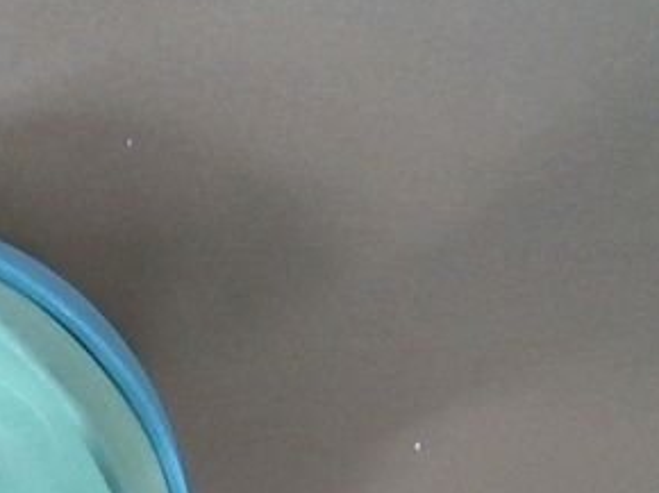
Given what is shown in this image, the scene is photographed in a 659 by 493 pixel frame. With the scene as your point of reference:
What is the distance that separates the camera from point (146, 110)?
19.8 cm

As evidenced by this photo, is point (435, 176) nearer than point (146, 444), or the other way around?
point (146, 444)

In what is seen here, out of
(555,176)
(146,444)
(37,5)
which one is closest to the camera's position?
(146,444)

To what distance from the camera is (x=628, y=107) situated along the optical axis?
0.211 meters

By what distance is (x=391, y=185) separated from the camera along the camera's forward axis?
0.684 ft

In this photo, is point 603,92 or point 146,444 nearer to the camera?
point 146,444

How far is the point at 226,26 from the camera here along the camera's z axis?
0.196 meters

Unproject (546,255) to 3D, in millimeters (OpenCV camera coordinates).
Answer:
(51, 2, 216)

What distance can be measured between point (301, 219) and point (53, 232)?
5.8 centimetres

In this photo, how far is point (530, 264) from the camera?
217 mm

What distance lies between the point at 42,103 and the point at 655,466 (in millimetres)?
176

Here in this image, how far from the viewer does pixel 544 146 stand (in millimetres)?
211

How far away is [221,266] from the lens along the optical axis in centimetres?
20.8

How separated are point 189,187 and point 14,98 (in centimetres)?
4.5

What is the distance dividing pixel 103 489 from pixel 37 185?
7.2 cm

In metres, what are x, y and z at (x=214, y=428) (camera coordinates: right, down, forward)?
(-0.029, 0.045, 0.217)

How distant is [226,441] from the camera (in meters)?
0.218

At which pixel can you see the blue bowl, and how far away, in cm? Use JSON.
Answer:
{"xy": [151, 414], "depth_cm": 16.1}
